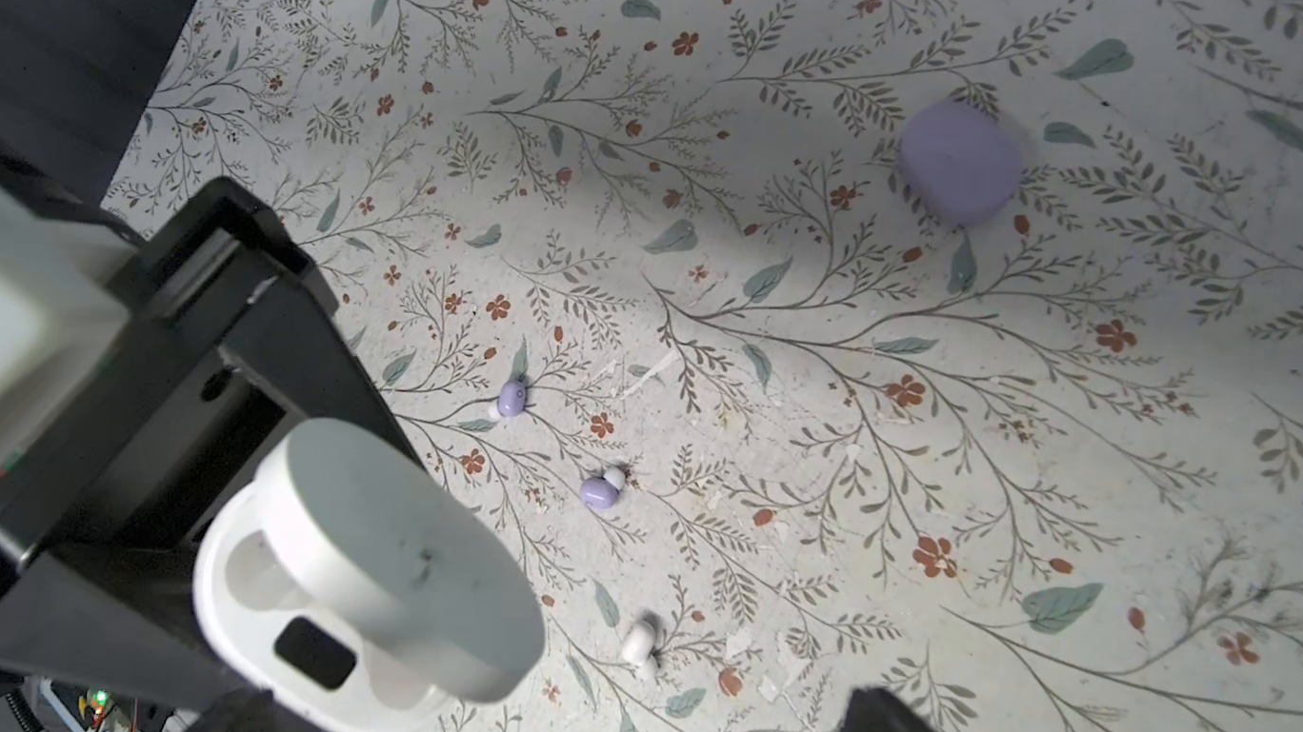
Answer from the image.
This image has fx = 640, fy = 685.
To reach the lavender case near column 959, row 161, which way would the white earbud near column 639, row 640 need to slide across the image, right or left?

right

Which way does the lavender case near column 959, row 161 have to go in the picture to reach the white earbud near column 639, row 640? Up or down?

down

I'm curious, is the lavender case near column 959, row 161 wider than 0.1 m? True or false?

False.

